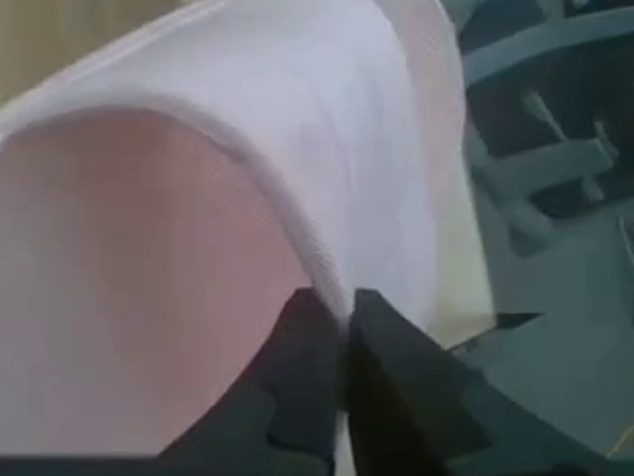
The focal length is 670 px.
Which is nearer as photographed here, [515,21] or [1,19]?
[1,19]

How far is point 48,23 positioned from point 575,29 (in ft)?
3.403

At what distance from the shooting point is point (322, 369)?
8.1 centimetres

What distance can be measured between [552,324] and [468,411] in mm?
2461

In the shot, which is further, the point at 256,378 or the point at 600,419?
the point at 600,419

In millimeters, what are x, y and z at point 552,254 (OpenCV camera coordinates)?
(827, 57, 2431)

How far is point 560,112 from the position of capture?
4.364ft

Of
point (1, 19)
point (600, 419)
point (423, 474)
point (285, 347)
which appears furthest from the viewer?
point (600, 419)

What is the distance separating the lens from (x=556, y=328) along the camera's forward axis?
7.881 feet

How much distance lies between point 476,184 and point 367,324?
144.5cm

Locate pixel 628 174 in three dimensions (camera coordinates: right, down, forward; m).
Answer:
(0.628, -0.130, 1.397)

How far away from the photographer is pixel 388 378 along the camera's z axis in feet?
0.260

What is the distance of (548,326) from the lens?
93.36 inches

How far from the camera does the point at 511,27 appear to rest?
4.571 feet

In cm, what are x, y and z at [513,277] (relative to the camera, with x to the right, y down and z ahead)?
(63.8, 12.7, 224.5)

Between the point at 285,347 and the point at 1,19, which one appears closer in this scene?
the point at 285,347

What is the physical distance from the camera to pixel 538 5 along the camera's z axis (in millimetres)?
1356

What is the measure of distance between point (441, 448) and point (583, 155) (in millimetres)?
1384

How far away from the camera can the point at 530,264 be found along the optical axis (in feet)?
7.631

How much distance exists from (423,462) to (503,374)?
219.3 centimetres

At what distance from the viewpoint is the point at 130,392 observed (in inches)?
5.79

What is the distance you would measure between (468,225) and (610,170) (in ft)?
3.567

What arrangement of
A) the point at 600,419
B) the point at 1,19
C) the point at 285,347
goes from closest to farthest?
1. the point at 285,347
2. the point at 1,19
3. the point at 600,419
